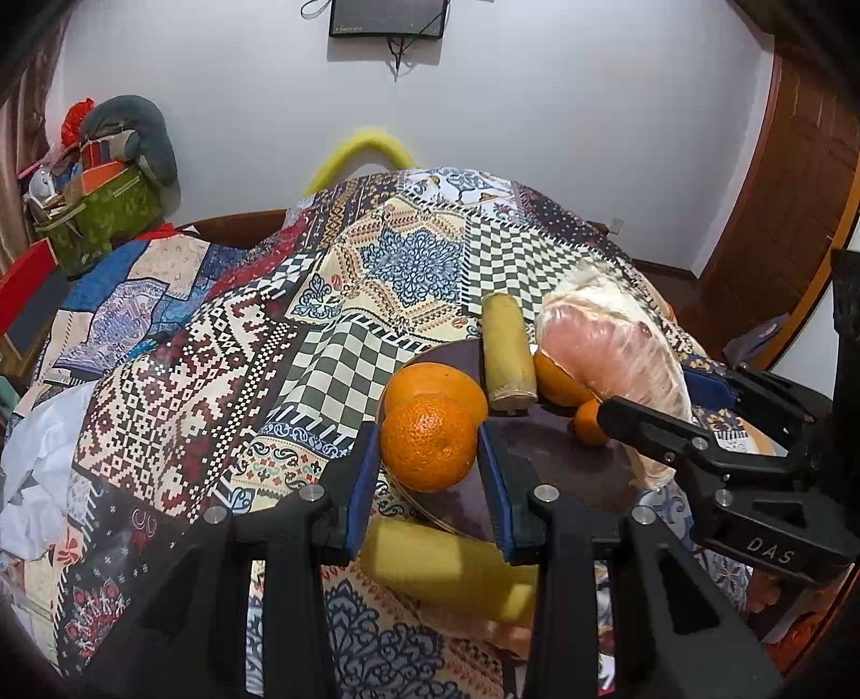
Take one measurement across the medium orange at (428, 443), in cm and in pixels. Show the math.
Real size ≈ 3.4 cm
Edge pixels: (428, 395), (428, 492)
Apparent size = 492 - 395 = 97 px
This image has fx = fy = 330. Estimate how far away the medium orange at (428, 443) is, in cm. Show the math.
Distance = focal length × real size / apparent size = 330 × 3.4 / 97 = 11.6 cm
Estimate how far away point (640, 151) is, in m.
1.149
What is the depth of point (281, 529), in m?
0.061
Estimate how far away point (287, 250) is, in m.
0.425
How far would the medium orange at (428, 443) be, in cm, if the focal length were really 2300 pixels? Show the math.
Distance = focal length × real size / apparent size = 2300 × 3.4 / 97 = 80.6 cm
